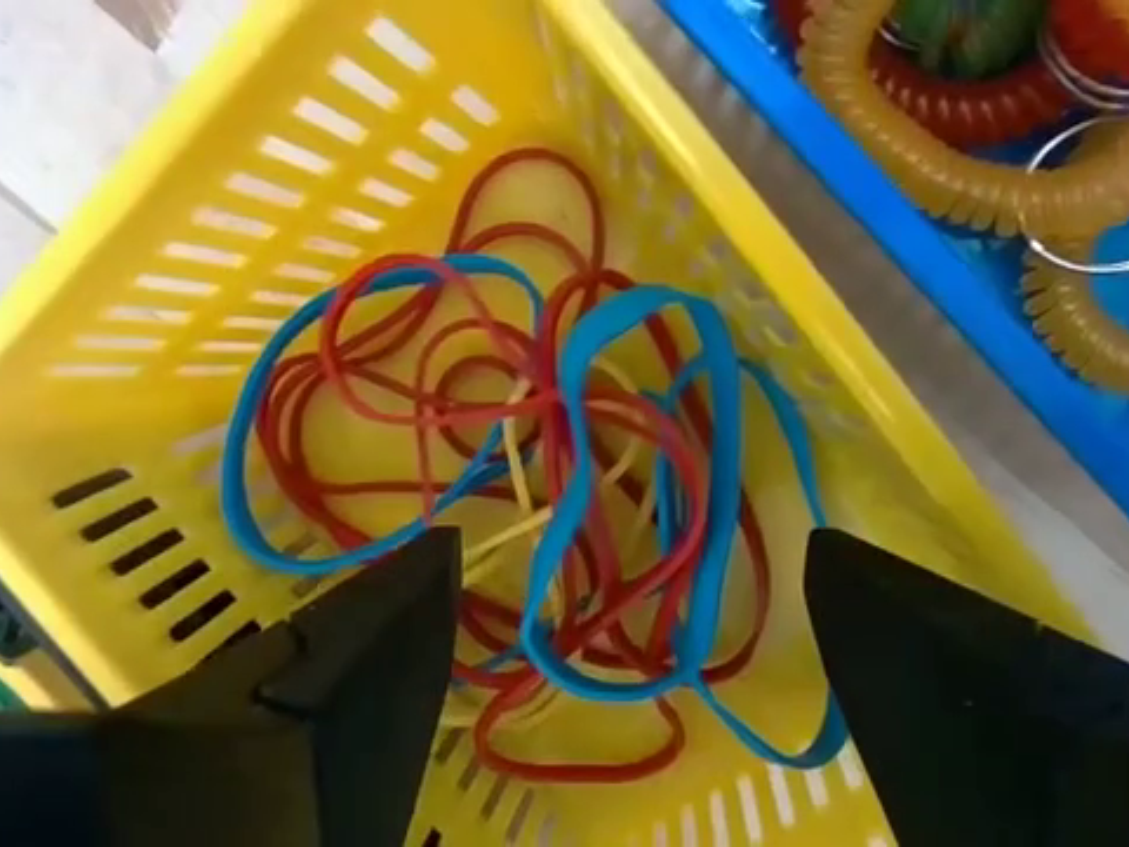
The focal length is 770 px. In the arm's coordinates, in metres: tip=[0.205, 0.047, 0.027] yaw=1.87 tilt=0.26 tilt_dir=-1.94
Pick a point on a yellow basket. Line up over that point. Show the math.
Yellow basket: at (95, 354)
Where the gripper would land: (658, 500)
Error right in the image ≈ -0.085 m
Error up in the image ≈ 0.027 m
Image right, in the arm's axes = (cos(yaw), sin(yaw)) = (cos(1.87), sin(1.87)) = (-0.295, 0.956)
Image up, in the arm's axes = (-sin(yaw), cos(yaw)) = (-0.956, -0.295)
Move = error right · image right + error up · image up = -0.085 · (-0.295, 0.956) + 0.027 · (-0.956, -0.295) = (-0.001, -0.089) m
Target = tip + move = (0.205, 0.047) + (-0.001, -0.089) = (0.204, -0.042) m
Length of the move = √((-0.001)² + (-0.089)²) = 0.089 m
Lined up already (within 0.02 m)? 0.089 ≥ 0.02, so no
